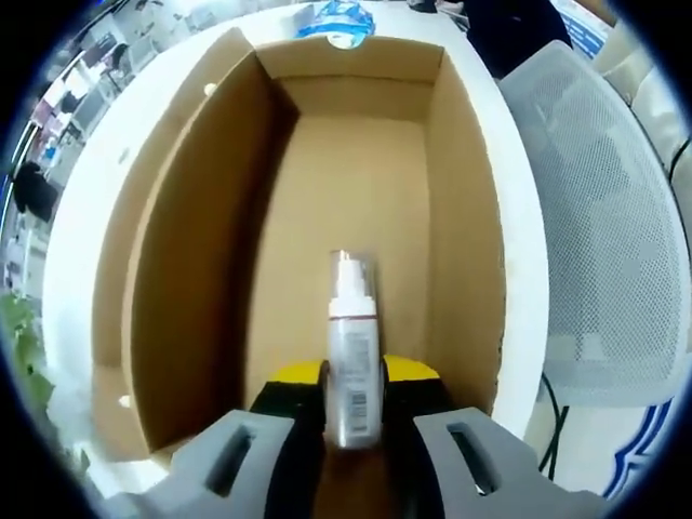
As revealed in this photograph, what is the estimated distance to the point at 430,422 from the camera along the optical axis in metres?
0.053

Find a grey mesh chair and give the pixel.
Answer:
(600, 227)

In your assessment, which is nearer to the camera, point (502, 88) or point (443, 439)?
point (443, 439)

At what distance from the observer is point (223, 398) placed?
0.126m

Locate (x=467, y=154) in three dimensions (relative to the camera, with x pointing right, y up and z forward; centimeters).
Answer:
(5.9, 5.4, 10.0)

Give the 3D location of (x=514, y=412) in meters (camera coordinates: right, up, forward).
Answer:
(0.140, -0.136, 0.127)

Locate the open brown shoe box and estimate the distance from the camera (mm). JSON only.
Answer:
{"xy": [184, 249], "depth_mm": 102}

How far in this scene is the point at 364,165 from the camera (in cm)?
17.8

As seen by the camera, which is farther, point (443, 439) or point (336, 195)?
point (336, 195)

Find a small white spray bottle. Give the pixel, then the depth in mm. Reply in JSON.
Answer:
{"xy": [353, 346], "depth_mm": 103}

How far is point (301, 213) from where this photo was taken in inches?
6.61

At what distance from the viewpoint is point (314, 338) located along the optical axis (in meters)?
0.146

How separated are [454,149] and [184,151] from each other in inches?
6.16

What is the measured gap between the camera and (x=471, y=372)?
7.7 cm

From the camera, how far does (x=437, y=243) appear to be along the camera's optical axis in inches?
5.84

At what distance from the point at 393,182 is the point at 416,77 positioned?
0.317 ft

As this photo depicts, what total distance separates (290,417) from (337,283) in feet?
0.236

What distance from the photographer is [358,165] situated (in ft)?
0.583

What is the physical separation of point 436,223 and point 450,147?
0.054 m

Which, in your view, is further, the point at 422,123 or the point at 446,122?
the point at 422,123
